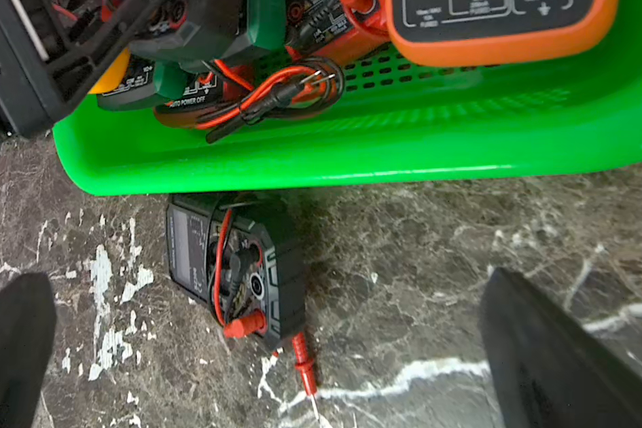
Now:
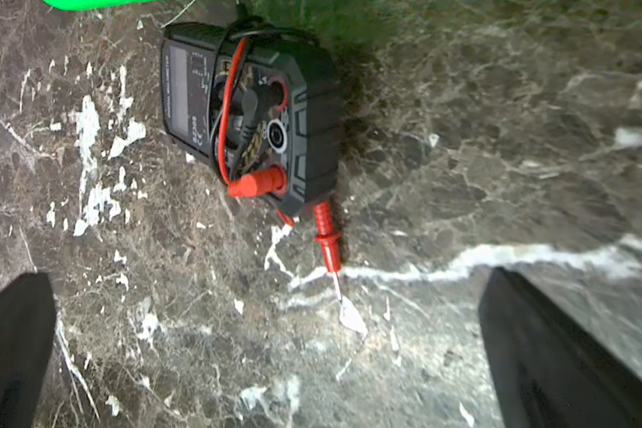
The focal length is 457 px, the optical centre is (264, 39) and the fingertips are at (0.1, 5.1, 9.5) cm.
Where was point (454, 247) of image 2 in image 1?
[397, 365]
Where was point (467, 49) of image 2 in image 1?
[389, 207]
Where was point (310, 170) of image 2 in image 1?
[282, 312]
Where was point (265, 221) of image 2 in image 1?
[256, 353]
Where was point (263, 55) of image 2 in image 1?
[243, 223]
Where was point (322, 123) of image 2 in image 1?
[289, 274]
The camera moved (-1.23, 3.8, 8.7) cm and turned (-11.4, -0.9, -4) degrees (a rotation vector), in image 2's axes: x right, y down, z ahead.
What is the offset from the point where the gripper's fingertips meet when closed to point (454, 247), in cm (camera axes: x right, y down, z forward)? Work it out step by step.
In image 1: (397, 365)
Lens distortion: small
Corrected for the turn = (397, 365) rotated by (11.4, 0.9, 4) degrees = (372, 252)
Disparity in x = 372 - 454 = -82 px
Pixels from centre = 372 - 264 = 108 px
Depth = (focal length * move right - pixels from centre * move ahead) / disparity = (457 * (-1.23) - 108 * 8.7) / (-82) = (-562.11 - 939.6) / (-82) = -1501.71 / (-82) = 18.3 cm
Right of the camera: about 7.6 cm
Down from the camera: about 7.8 cm
Offset = (right, down, depth) - fingertips = (7.6, 7.8, 18.3) - (0.1, 5.1, 9.5) = (7.5, 2.7, 8.8) cm
Between the fingers? no
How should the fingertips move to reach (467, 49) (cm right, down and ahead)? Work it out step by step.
In image 1: (389, 207)
Lens distortion: small
Corrected for the turn = (389, 207) rotated by (11.4, 0.9, 4) degrees = (382, 118)
Disparity in x = 382 - 467 = -85 px
Pixels from centre = 382 - 264 = 118 px
Depth = (focal length * move right - pixels from centre * move ahead) / disparity = (457 * (-1.23) - 118 * 8.7) / (-85) = (-562.11 - 1026.6) / (-85) = -1588.71 / (-85) = 18.7 cm
Right of the camera = (x - centre x) * depth / focal length = (467 - 264) * 18.7 / 457 = 8.3 cm
Down from the camera = (y - centre y) * depth / focal length = (49 - 39) * 18.7 / 457 = 0.4 cm
Offset = (right, down, depth) - fingertips = (8.3, 0.4, 18.7) - (0.1, 5.1, 9.5) = (8.2, -4.7, 9.2) cm
Between the fingers? no
